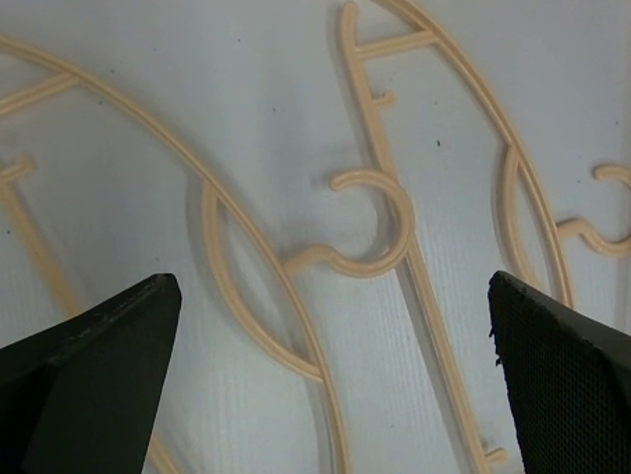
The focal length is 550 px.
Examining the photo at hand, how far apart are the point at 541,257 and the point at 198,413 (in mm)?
244

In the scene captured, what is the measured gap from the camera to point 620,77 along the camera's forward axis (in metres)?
0.39

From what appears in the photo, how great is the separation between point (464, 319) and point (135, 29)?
0.27 m

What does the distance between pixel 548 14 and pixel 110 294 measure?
0.34 meters

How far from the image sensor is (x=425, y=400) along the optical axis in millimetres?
349

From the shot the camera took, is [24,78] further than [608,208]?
No

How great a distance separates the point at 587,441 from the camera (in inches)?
3.57

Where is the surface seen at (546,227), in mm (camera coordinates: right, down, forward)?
(158, -6, 368)

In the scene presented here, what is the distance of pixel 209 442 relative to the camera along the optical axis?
317 mm

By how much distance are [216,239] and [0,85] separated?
0.472 ft

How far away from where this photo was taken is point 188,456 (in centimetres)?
31.4

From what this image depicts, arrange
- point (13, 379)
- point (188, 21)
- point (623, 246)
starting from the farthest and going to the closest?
point (623, 246), point (188, 21), point (13, 379)

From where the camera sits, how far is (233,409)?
1.051ft

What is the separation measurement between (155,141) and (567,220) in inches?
11.01

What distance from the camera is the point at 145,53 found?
31.4 centimetres

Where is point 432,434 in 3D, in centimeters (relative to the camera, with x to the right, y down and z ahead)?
(7.5, 12.6, 34.9)

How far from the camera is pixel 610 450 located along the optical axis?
8.3 cm

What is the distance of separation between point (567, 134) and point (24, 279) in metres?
0.36

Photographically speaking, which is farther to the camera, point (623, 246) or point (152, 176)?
point (623, 246)

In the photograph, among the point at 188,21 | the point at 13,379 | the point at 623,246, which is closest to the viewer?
the point at 13,379

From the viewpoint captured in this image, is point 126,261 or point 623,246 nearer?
point 126,261

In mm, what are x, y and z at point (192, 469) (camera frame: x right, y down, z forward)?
(-70, 132, 314)

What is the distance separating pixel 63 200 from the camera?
0.30 meters
